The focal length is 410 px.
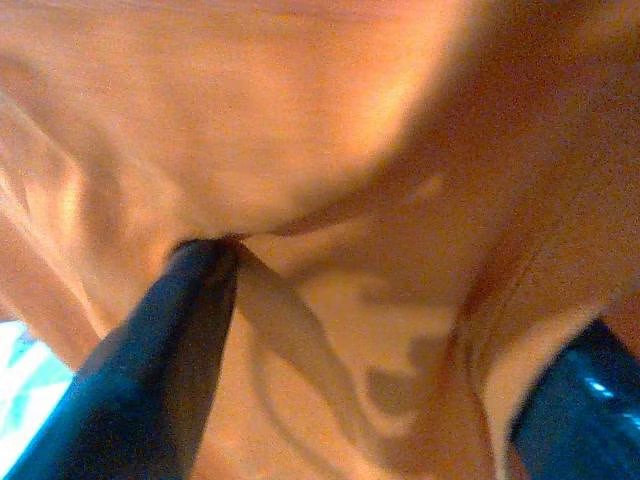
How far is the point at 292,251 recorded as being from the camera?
0.293 feet

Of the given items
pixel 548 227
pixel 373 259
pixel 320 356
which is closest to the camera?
pixel 548 227

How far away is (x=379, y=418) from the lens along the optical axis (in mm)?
109

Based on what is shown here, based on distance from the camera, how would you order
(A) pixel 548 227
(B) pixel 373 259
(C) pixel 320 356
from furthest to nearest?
1. (C) pixel 320 356
2. (B) pixel 373 259
3. (A) pixel 548 227

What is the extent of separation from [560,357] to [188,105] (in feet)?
0.235

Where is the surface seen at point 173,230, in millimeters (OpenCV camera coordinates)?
(-33, -2, 87)

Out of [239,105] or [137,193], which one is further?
[137,193]

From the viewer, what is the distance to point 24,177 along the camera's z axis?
0.093 meters

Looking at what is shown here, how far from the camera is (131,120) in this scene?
7.5 cm

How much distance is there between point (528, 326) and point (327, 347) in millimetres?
52

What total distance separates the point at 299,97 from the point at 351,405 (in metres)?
0.085

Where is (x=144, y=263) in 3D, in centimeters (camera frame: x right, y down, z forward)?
(-4.1, 0.5, 9.1)

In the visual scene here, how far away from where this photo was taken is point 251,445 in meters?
0.132

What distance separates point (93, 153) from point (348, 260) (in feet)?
0.193

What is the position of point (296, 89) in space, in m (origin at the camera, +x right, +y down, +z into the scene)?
(-0.004, -0.023, 0.063)

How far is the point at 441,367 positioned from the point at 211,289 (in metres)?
0.052

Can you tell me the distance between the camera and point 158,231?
88 millimetres

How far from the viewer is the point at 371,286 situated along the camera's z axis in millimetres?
87

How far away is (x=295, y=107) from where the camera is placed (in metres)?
0.064

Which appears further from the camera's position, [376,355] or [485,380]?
[376,355]

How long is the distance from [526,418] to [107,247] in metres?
0.093

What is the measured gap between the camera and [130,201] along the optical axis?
9.0 cm
